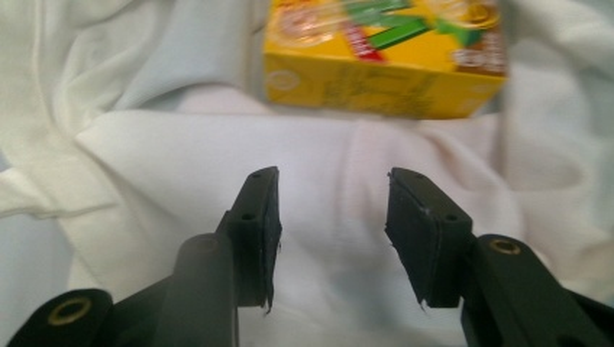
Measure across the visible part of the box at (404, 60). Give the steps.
Real span ≈ 10.4 cm
Edges: (264, 60), (506, 60)
Apparent span = 506 − 264 = 242 px
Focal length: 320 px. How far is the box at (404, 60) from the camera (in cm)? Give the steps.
Depth = focal length × real span / apparent span = 320 × 10.4 / 242 = 13.8 cm
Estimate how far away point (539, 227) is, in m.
0.12
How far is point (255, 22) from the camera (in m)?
0.17
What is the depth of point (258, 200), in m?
0.08
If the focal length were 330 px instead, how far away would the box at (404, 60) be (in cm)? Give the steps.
Depth = focal length × real span / apparent span = 330 × 10.4 / 242 = 14.2 cm
